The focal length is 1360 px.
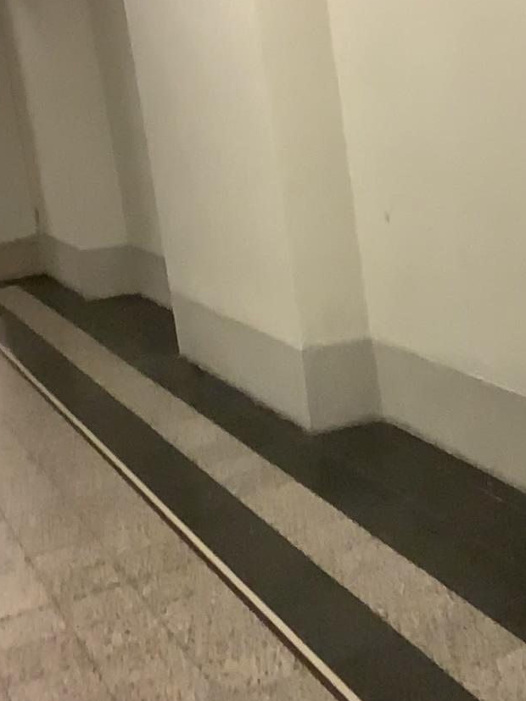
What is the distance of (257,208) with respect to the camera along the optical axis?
477cm

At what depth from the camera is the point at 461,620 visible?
10.4ft

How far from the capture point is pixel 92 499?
4449 millimetres

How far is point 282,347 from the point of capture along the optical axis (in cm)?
481

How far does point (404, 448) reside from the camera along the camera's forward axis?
4491mm

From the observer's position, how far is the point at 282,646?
3.20 meters

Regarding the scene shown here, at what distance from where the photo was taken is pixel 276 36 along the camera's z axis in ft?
14.9

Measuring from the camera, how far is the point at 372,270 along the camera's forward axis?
182 inches

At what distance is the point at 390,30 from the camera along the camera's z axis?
410 cm
